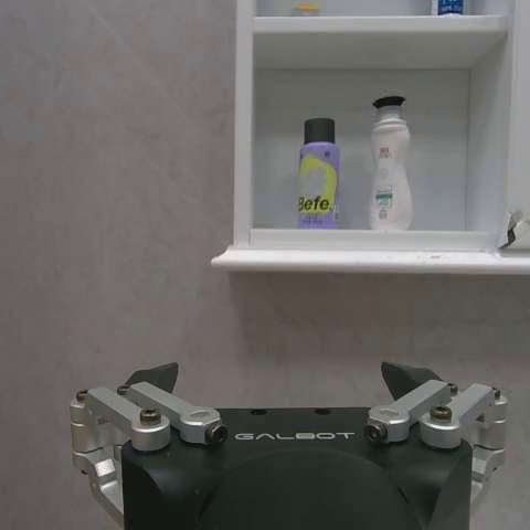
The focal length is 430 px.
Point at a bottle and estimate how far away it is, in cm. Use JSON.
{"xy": [392, 201], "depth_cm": 46.9}
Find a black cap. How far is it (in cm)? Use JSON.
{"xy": [318, 127], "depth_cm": 46.4}
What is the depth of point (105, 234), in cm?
57.4
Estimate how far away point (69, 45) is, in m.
0.57
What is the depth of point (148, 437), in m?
0.13
